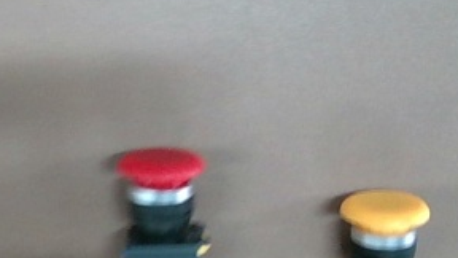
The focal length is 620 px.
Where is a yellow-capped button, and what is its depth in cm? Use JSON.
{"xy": [379, 212], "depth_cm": 27.3}
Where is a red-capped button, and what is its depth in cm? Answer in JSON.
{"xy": [156, 166], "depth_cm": 26.6}
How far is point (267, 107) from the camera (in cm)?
28.6
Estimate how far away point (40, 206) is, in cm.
29.2
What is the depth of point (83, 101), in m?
0.281
